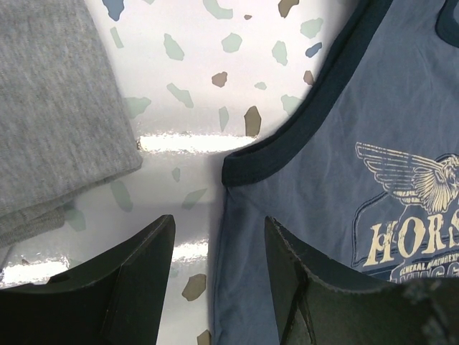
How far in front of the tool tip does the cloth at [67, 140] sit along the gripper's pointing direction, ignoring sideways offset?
about 1.3 centimetres

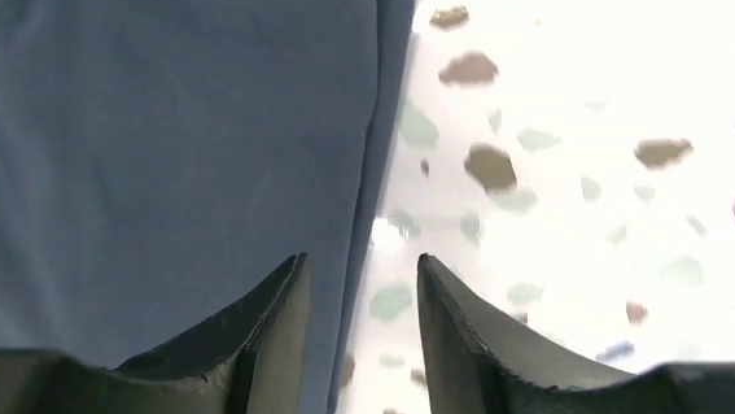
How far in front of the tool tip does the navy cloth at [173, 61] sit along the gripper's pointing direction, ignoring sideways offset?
about 8.9 centimetres

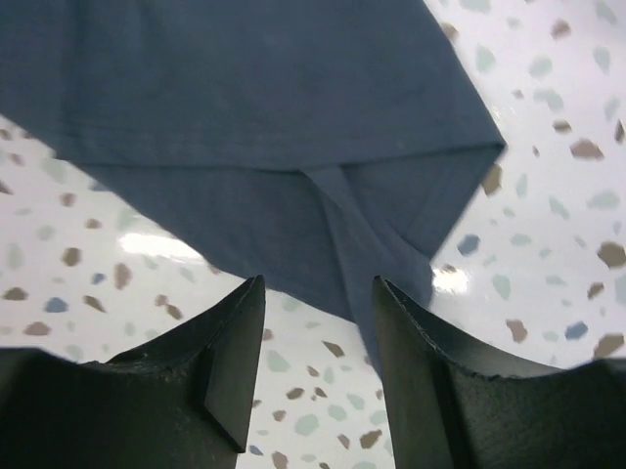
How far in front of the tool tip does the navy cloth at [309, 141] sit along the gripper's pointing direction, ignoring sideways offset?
about 13.0 centimetres

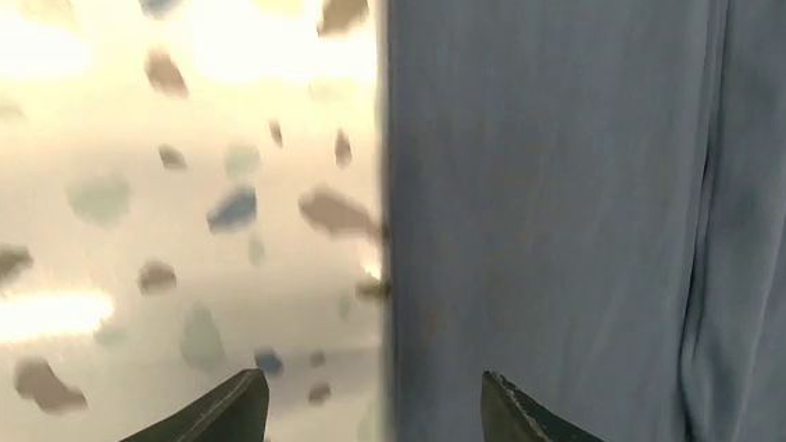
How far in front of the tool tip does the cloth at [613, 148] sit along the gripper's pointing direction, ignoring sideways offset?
about 8.9 centimetres

